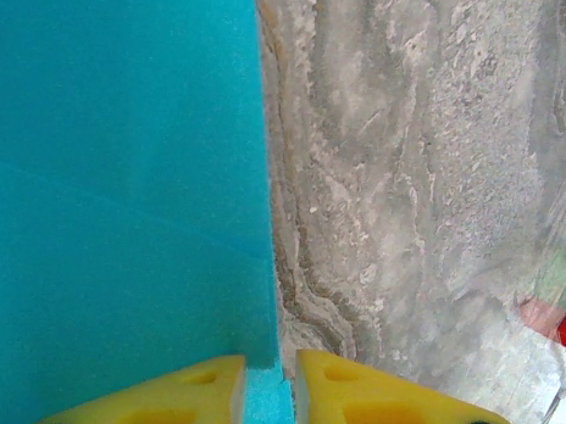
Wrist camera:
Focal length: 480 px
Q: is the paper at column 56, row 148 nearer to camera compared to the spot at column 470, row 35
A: Yes.
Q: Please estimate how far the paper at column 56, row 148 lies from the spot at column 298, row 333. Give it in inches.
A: 2.7 in or so.
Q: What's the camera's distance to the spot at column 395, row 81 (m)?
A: It's roughly 0.093 m from the lens.
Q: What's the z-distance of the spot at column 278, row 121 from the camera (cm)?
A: Its depth is about 7.4 cm.
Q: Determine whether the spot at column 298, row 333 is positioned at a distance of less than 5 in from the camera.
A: Yes.
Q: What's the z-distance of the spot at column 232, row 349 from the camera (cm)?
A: Looks like 8.5 cm.
